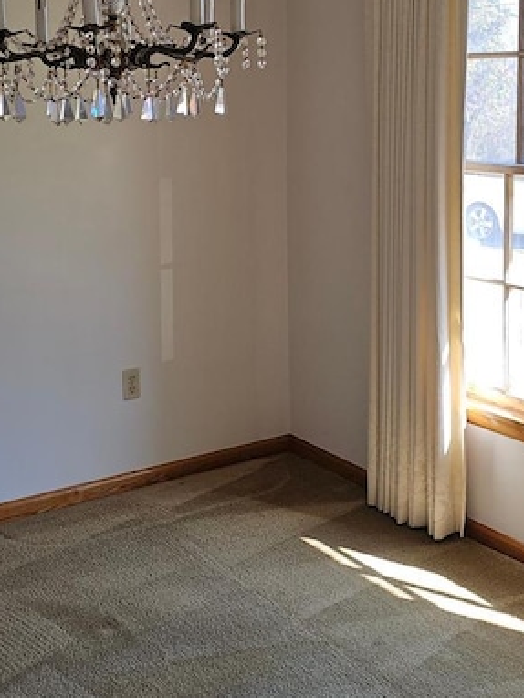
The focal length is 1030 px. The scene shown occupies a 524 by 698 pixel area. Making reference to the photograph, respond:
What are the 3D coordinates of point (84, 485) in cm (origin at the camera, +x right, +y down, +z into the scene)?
(-71, 53, 422)

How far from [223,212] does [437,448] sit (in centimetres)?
134

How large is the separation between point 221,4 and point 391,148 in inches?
46.5

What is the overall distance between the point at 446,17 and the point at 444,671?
6.70 ft

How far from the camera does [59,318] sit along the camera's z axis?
4.02m

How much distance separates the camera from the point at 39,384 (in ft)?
13.2

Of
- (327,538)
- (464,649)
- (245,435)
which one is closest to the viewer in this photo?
(464,649)

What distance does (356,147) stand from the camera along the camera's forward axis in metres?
4.11

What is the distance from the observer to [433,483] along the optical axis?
383 centimetres

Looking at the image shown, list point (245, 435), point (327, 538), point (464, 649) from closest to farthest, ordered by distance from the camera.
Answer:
point (464, 649) < point (327, 538) < point (245, 435)

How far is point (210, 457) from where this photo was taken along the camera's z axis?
15.0 feet

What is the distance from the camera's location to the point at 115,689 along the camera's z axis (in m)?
3.00

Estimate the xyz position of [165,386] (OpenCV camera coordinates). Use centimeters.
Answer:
(-41, 15, 439)

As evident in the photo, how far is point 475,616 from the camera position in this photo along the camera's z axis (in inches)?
134

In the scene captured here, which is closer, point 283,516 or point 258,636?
point 258,636

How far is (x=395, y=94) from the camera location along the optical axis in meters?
3.70

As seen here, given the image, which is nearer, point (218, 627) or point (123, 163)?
point (218, 627)

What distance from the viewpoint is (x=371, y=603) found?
137 inches

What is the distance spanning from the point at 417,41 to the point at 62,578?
222cm

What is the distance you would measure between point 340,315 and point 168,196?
0.87m

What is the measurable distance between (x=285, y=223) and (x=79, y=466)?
1369 millimetres

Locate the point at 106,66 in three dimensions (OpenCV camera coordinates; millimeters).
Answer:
(-296, -536, 1901)
